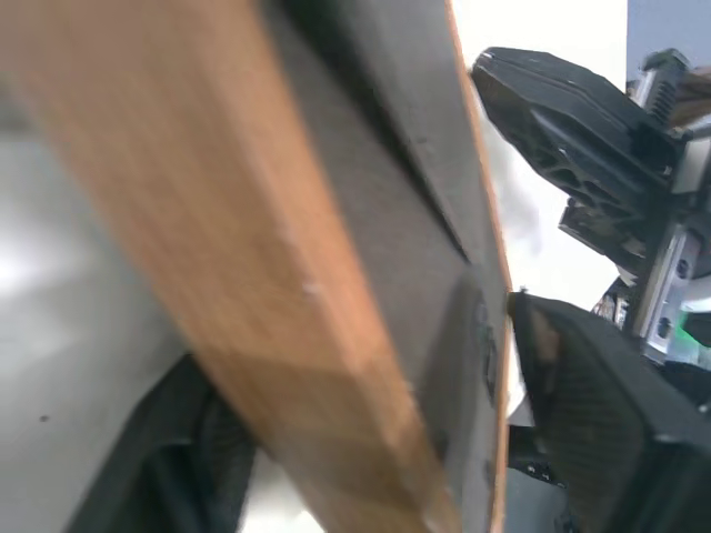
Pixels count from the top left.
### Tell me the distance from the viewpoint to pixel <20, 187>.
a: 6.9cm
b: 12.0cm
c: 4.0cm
a

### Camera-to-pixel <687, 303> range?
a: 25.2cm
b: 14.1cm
b

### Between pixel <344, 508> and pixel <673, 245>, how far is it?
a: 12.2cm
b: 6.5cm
a

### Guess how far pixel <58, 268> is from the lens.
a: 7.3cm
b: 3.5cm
a

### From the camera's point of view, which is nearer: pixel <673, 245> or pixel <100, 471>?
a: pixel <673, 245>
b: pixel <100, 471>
b

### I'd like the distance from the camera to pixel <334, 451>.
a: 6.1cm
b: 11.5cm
a

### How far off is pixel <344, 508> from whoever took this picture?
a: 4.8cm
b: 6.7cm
b

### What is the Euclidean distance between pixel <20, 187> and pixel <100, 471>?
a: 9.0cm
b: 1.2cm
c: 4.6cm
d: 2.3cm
c

